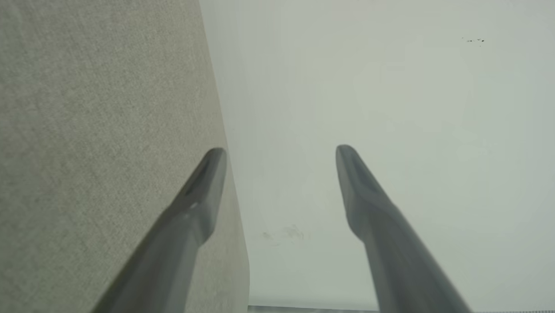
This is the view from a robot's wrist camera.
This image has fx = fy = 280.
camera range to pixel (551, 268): 1001 mm
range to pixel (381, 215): 75 mm
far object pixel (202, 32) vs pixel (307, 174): pixel (307, 174)
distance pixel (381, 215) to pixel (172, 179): 240 mm
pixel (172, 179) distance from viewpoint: 277 mm
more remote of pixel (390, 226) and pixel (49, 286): pixel (49, 286)
